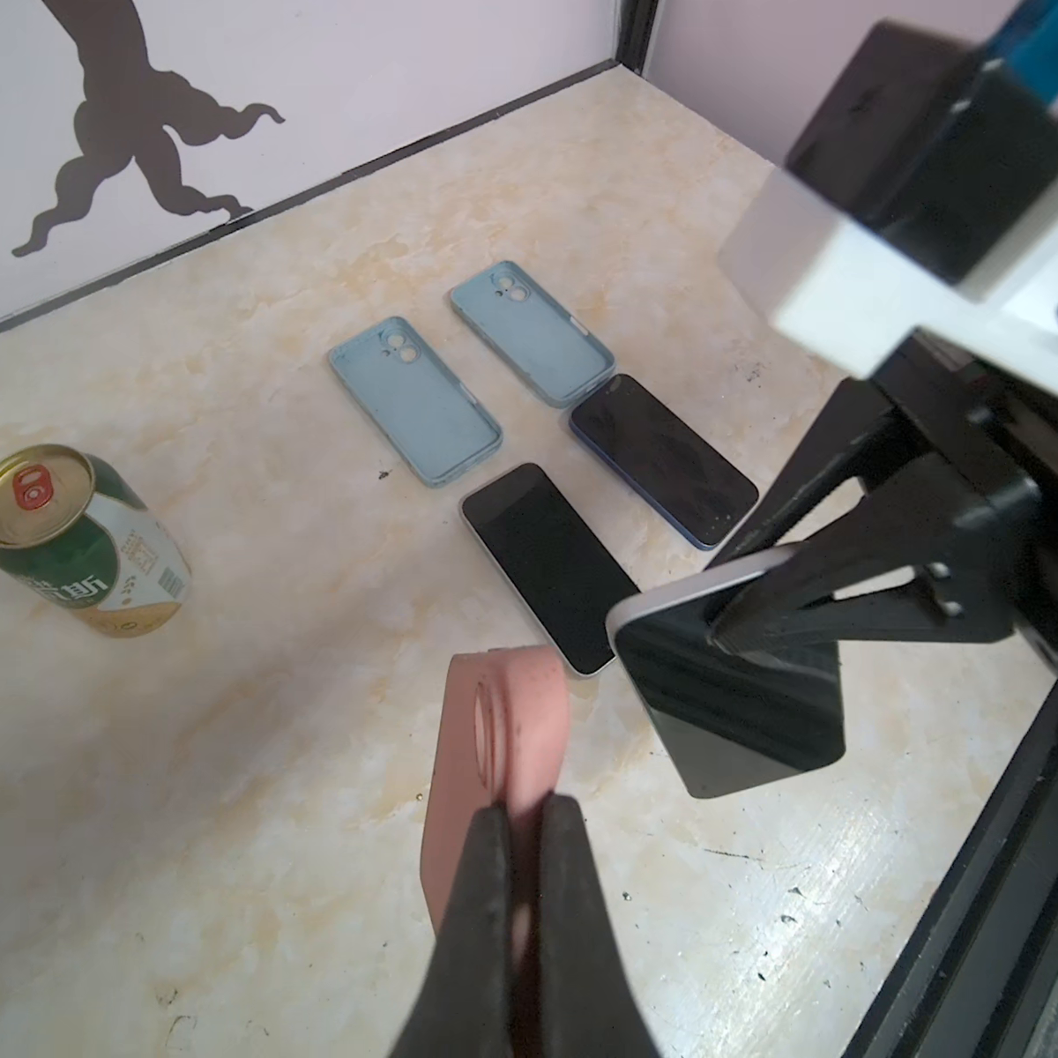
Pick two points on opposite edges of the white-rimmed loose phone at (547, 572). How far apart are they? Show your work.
Physical size ~ 6.8 cm
Edge pixels: (518, 594), (596, 537)
Size in the image = sqrt((596 - 518)**2 + (594 - 537)**2) = 97 px
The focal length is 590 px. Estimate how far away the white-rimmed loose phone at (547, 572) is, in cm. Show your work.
Distance = focal length * physical size / size in the image = 590 * 6.8 / 97 = 41.4 cm
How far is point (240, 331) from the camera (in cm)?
49.3
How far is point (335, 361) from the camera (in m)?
0.484
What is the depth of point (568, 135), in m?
0.668
